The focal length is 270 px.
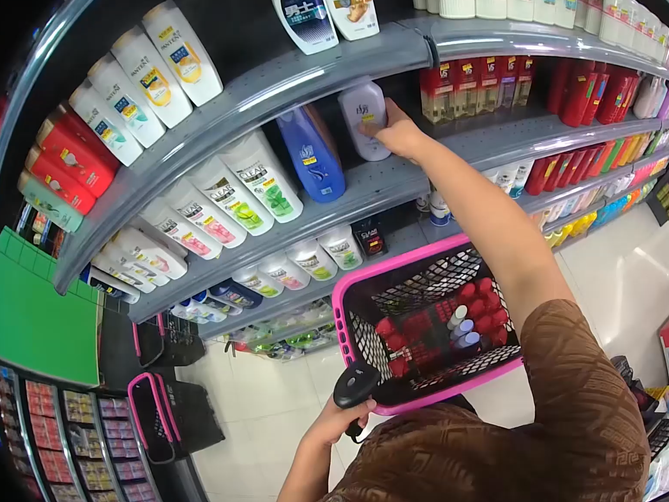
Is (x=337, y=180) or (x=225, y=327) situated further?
(x=225, y=327)

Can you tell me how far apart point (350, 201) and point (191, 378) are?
6.544 feet

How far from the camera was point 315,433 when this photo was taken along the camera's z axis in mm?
373

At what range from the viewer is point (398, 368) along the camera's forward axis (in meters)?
0.77

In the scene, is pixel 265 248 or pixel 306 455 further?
pixel 265 248

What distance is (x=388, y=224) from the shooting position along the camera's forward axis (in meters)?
0.83

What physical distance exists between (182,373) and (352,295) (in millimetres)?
1866

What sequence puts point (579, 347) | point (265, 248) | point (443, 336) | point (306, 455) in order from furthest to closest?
point (443, 336), point (265, 248), point (306, 455), point (579, 347)

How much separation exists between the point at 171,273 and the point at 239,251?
0.700 ft

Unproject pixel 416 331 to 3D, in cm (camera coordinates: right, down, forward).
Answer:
(32.3, 32.0, 98.8)

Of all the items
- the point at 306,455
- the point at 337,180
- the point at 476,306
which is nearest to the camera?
the point at 306,455

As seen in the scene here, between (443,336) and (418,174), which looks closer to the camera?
(418,174)

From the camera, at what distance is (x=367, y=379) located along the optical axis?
16.08 inches

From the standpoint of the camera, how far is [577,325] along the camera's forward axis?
0.17 m

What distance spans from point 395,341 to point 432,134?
0.62m

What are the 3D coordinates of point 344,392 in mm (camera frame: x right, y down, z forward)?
(11, 235, 399)

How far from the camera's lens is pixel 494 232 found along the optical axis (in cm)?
29.8

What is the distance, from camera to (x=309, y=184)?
19.14 inches

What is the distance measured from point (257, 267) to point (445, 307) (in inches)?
29.21

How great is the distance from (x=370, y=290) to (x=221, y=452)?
1.70 metres

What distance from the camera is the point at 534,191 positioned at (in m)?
0.72

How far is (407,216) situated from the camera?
813 mm

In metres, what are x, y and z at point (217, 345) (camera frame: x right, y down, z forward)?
(-0.876, 0.668, 1.723)
